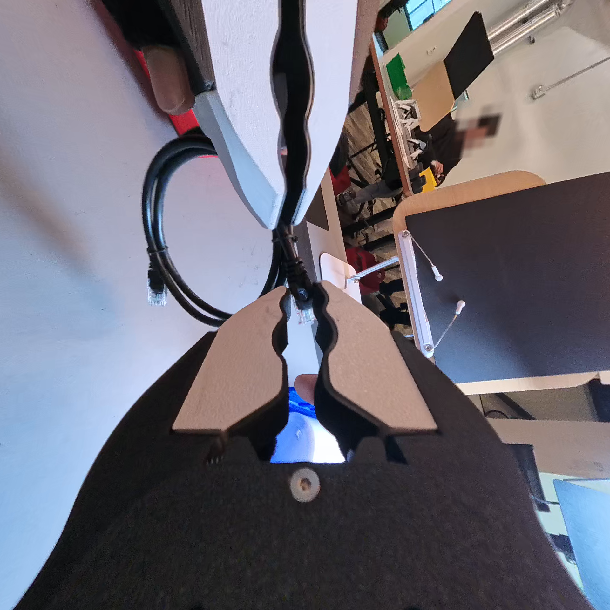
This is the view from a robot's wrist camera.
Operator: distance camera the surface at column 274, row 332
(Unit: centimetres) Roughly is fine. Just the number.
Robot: 9
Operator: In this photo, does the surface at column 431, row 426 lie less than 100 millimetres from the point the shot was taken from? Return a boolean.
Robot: True
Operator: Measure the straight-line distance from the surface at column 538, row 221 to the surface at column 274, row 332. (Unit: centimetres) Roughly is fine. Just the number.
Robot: 50
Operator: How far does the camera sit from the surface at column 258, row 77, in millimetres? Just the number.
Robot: 87
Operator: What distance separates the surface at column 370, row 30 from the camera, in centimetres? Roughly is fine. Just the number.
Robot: 10
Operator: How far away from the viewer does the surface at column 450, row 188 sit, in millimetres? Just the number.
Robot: 439
